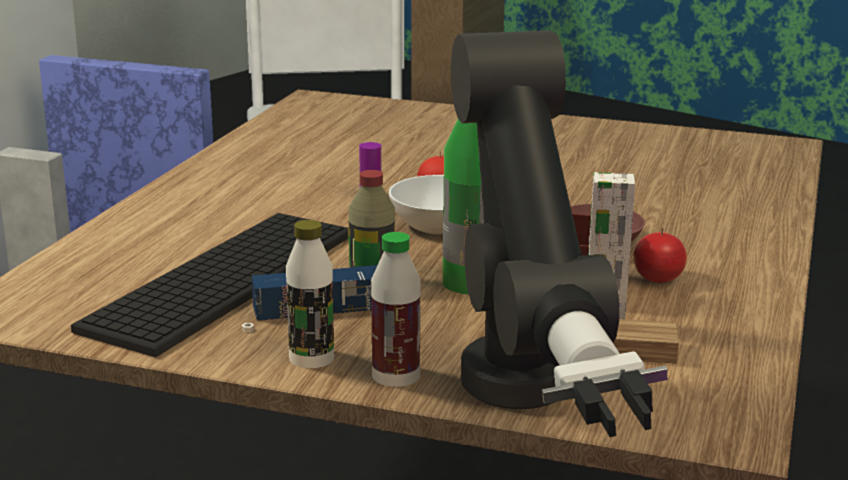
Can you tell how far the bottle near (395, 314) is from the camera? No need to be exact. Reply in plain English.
1.4 m or so.

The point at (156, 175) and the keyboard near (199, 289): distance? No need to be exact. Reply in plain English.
1.8 m

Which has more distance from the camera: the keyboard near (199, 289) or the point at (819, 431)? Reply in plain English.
The point at (819, 431) sits farther back.

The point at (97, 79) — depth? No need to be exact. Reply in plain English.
Approximately 3.3 m.

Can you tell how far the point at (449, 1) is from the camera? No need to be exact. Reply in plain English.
Roughly 4.1 m from the viewpoint.

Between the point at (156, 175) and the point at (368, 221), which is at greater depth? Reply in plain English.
The point at (156, 175).

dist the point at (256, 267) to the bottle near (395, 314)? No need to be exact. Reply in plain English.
Around 0.4 m, point to point.

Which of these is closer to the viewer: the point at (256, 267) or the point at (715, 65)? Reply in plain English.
the point at (256, 267)

